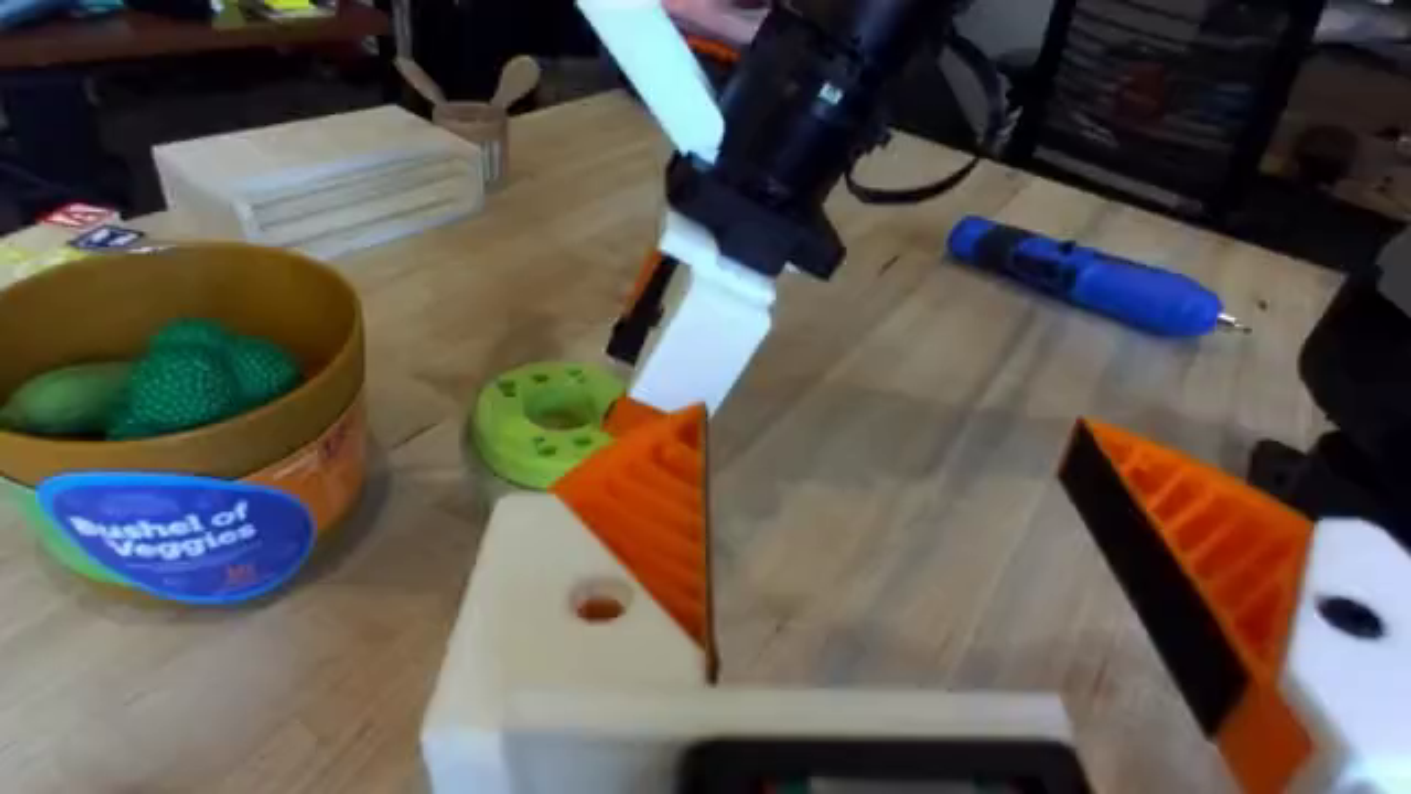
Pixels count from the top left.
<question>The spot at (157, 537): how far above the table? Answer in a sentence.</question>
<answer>The spot at (157, 537) is 5.4 cm above the table.</answer>
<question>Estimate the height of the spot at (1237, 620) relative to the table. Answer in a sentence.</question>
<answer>Measured up from the table, the spot at (1237, 620) is at 21.1 cm.</answer>
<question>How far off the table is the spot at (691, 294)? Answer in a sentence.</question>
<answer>Measured up from the table, the spot at (691, 294) is at 13.0 cm.</answer>
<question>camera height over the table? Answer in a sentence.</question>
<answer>The camera is 28.1 cm above the table.</answer>
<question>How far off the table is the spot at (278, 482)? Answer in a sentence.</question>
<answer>The spot at (278, 482) is 6.7 cm above the table.</answer>
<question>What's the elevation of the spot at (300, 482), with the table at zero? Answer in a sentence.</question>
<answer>The spot at (300, 482) is 6.1 cm above the table.</answer>
